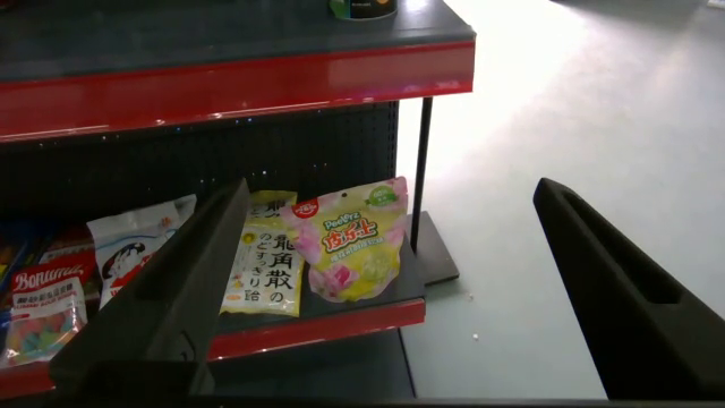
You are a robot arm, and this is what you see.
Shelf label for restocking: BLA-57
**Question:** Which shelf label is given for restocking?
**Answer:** BLA-57

**Question:** distance camera the spot at pixel (236, 375)
Report lengths in centimeters.
**Answer:** 87.4

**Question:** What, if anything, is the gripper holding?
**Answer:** The gripper isn't holding anything.

**Question:** Report the depth value at the yellow bag at (263, 255). Report lengths in centimeters.
**Answer:** 63.8

**Question:** What's the depth of the pink bag at (352, 237) in this frame? Report lengths in centimeters.
**Answer:** 53.5

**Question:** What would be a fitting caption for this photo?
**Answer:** Gripper facing a shelf of candy bags

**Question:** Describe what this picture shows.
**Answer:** A robot gripper's two dark fingers are in front of a dark store shelf with red edges that holds several bags of candy, with a pale floor to the right.

